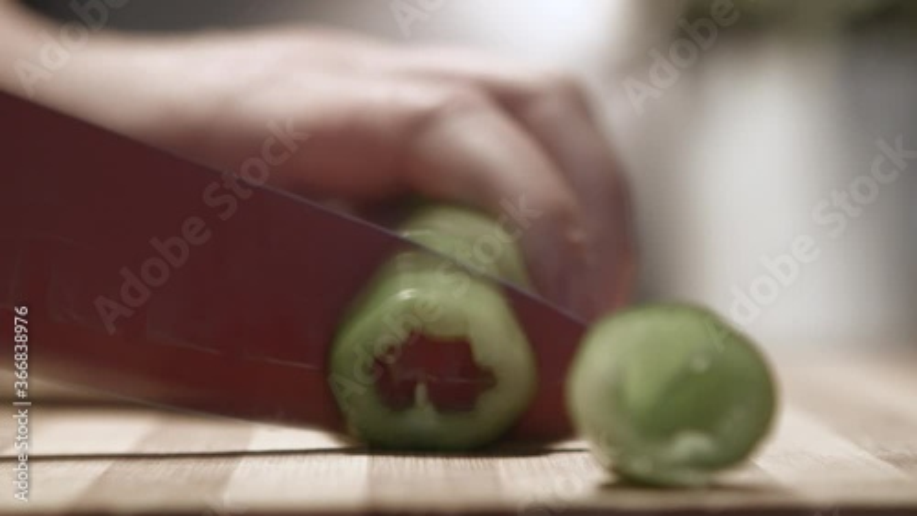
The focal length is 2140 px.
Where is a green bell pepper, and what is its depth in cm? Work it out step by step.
Pixel: (437, 340)
Opposite edges: (404, 447), (474, 212)
Span in the image = √((474 - 404)² + (447 - 212)²) = 245 px
True span ≈ 4.6 cm
Depth = focal length × true span / span in the image = 2140 × 4.6 / 245 = 40.2 cm
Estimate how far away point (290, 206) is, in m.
0.412
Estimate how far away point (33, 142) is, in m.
0.406
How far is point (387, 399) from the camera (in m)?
0.401
